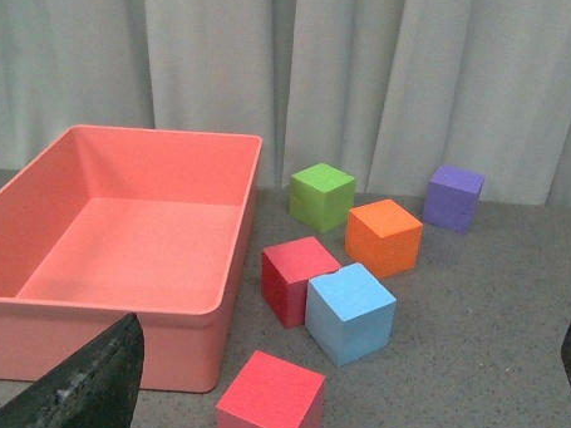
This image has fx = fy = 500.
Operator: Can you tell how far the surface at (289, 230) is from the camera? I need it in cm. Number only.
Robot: 64.1
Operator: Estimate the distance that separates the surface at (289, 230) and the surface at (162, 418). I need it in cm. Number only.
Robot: 30.6
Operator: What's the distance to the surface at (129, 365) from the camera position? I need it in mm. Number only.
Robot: 91
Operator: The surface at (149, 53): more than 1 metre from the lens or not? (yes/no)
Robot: No
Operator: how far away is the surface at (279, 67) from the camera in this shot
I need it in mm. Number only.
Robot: 673
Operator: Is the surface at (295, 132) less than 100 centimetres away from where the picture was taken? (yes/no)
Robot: Yes
